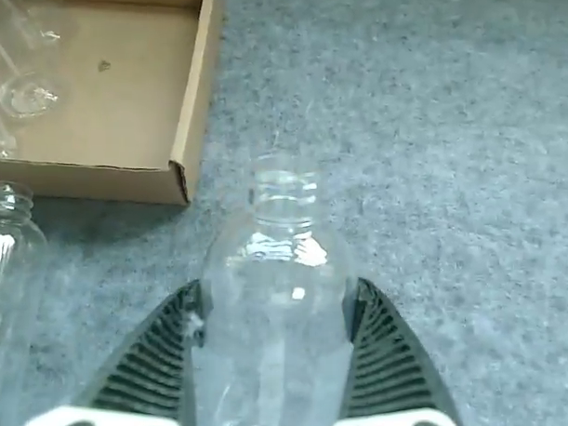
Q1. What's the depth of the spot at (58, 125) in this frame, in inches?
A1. 9.5in

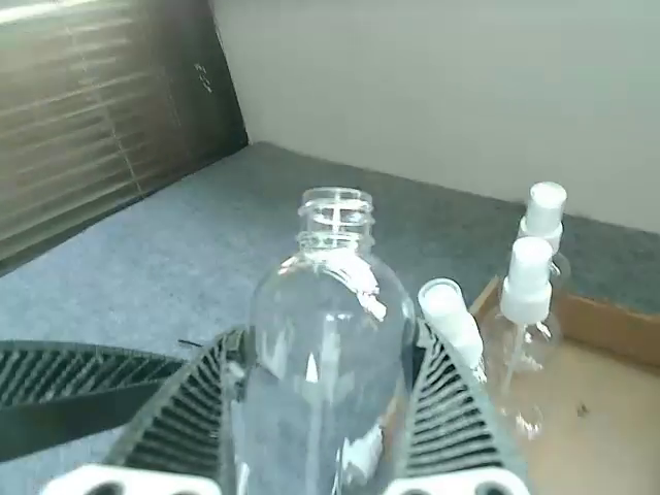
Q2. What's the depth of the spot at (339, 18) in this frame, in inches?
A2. 21.5in

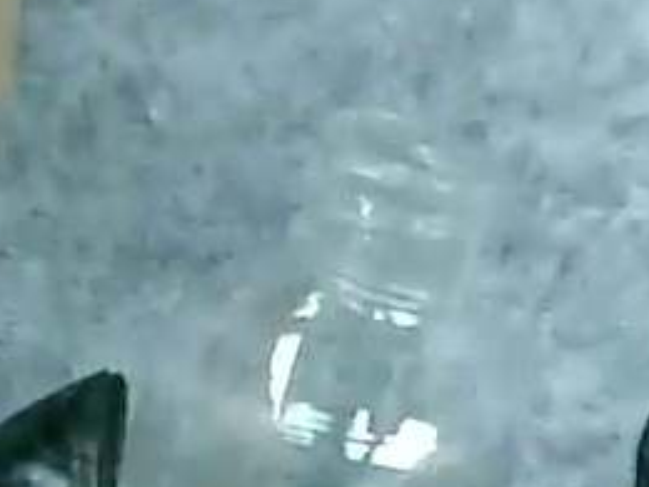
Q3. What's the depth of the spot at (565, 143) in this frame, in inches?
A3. 5.1in

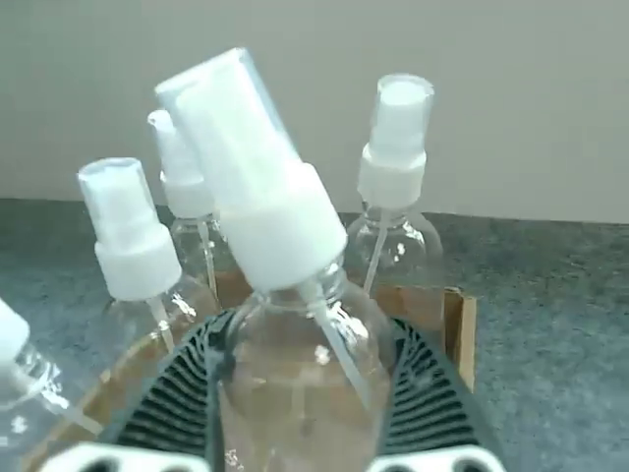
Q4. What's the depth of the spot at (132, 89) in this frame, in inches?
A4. 16.0in

